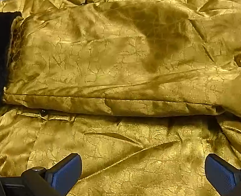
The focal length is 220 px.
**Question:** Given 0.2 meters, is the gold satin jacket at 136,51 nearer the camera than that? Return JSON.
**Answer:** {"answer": false}

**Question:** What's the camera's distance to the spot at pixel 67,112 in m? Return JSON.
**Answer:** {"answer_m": 0.245}

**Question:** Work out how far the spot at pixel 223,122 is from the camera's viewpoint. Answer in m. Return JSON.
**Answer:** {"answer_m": 0.198}

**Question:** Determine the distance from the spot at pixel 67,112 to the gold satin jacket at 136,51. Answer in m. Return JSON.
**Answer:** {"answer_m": 0.101}

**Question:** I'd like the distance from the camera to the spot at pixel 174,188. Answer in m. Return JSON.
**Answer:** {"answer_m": 0.184}

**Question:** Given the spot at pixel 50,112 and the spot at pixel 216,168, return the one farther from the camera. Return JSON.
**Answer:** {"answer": "spot at pixel 50,112"}

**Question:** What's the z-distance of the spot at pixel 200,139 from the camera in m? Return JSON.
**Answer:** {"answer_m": 0.204}

